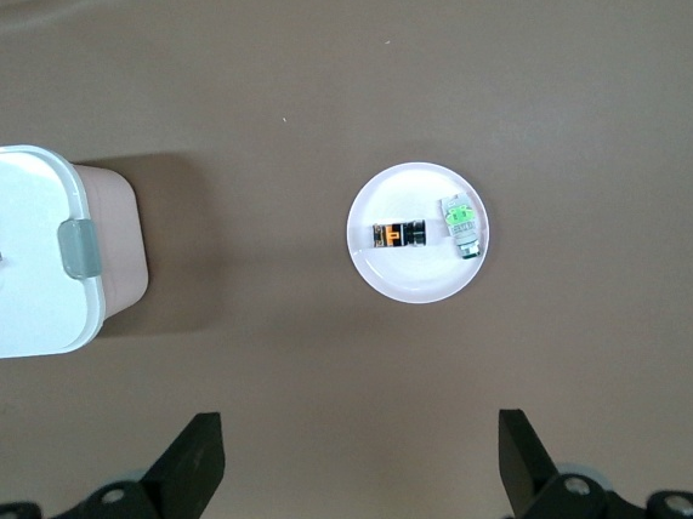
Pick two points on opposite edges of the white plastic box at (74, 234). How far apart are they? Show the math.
Real size ~ 20.8 cm
Edge pixels: (74, 165), (74, 349)
Apparent size = 349 - 165 = 184 px
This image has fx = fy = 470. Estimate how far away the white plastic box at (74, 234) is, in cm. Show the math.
Depth = focal length * real size / apparent size = 470 * 20.8 / 184 = 53.1 cm
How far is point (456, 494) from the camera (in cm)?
67.2
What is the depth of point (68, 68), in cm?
63.3
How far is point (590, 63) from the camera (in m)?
0.57
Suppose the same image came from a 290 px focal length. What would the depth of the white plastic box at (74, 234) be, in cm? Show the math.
Depth = focal length * real size / apparent size = 290 * 20.8 / 184 = 32.8 cm
